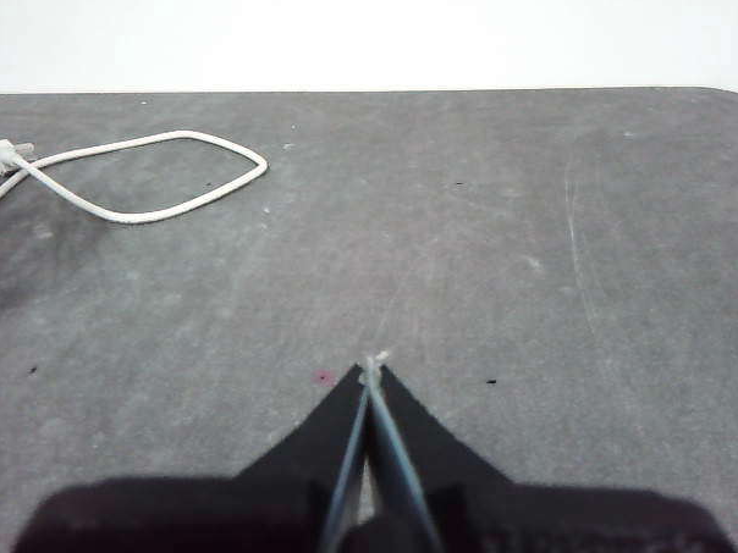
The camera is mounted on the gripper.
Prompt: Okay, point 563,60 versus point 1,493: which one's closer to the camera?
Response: point 1,493

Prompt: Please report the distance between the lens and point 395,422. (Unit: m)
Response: 0.098

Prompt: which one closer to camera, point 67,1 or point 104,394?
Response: point 104,394

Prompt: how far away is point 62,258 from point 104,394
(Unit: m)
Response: 0.154

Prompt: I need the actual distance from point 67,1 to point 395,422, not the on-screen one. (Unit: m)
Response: 0.780

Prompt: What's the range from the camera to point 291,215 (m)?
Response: 0.440

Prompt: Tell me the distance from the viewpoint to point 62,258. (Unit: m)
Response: 0.394

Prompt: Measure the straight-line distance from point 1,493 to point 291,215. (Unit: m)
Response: 0.264

